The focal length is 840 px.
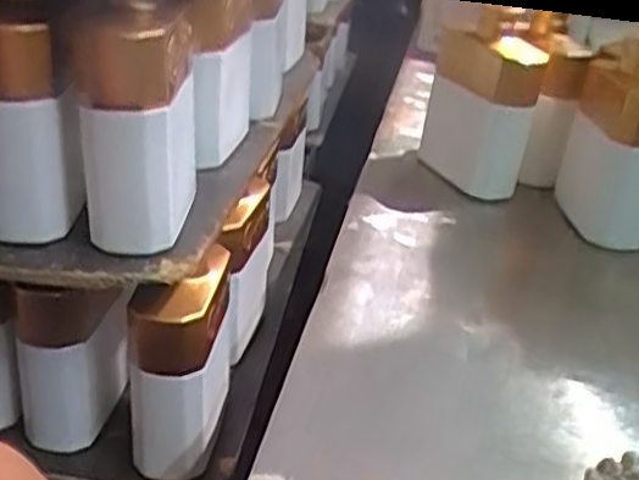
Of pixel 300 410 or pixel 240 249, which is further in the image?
pixel 240 249

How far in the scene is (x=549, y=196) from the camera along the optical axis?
637 mm

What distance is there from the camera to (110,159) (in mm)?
469

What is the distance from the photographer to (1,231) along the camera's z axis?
0.491 metres

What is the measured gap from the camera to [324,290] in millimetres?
591

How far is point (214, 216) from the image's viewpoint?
53.6 centimetres

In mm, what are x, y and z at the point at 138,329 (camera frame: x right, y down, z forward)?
(-114, 56, 524)

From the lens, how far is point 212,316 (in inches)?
21.79

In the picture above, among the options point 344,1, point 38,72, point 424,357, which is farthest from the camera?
point 344,1

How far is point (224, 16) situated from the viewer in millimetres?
577

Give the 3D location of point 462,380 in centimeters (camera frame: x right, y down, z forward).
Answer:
(8.6, 8.4, 51.1)

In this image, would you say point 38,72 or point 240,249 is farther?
point 240,249

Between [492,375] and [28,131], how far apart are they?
30.5 cm

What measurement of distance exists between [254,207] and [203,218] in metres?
0.116

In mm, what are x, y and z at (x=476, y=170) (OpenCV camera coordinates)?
(130, -58, 707)

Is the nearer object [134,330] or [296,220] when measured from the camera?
[134,330]

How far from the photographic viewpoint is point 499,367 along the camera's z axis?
50.9 centimetres

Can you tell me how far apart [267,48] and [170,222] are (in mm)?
285

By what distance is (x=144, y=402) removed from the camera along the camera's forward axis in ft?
1.815

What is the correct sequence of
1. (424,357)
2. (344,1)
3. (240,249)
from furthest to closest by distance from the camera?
(344,1), (240,249), (424,357)

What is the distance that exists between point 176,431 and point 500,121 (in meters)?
0.306

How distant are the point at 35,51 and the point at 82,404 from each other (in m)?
0.245

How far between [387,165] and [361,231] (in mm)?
91
